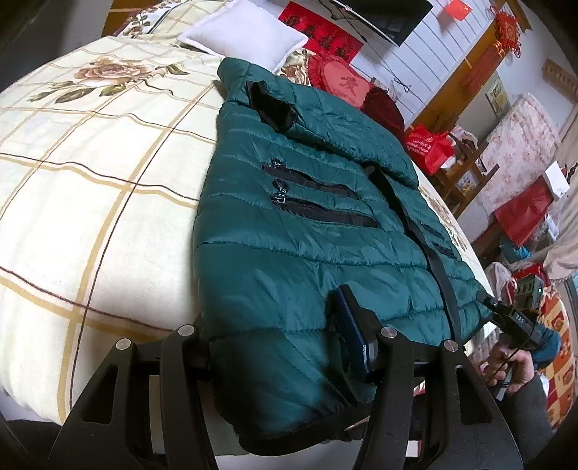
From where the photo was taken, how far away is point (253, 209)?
0.444 feet

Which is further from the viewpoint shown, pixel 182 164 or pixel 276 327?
pixel 182 164

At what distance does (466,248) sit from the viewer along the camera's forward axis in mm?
532

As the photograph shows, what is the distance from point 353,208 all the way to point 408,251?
2.64 inches

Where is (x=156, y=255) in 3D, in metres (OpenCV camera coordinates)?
(-0.077, 0.010, 0.117)

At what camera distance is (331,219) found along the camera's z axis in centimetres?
17.4

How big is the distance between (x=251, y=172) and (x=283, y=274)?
90 mm

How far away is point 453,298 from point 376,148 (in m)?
0.249

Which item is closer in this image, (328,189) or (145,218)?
(145,218)

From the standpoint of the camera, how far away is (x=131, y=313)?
9.0 cm

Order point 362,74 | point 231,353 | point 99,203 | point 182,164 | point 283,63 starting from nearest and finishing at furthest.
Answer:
point 231,353, point 99,203, point 182,164, point 283,63, point 362,74

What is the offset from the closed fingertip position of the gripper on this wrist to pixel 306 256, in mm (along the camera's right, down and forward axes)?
(12, -24, 1)

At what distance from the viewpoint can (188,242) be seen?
134 millimetres

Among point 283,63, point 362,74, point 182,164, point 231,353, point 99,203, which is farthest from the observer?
point 362,74

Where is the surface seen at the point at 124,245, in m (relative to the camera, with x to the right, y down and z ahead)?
(-0.097, 0.004, 0.108)

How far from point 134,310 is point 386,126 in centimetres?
144.0

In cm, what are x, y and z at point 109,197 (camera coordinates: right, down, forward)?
(-12.4, -2.8, 11.8)

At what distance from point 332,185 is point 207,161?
12.4 centimetres

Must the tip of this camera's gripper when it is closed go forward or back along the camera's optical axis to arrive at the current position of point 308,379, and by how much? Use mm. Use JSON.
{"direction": "back", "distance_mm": 52}

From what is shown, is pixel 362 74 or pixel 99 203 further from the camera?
pixel 362 74

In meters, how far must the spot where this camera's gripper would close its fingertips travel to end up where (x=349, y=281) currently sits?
0.041

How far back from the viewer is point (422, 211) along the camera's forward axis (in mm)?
348

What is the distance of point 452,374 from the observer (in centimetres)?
4.9

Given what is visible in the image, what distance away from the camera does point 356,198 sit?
224mm

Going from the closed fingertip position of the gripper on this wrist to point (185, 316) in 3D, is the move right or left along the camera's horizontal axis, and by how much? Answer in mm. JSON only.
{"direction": "left", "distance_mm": 54}

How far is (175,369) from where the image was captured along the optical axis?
2.21 inches

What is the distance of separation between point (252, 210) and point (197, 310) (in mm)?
67
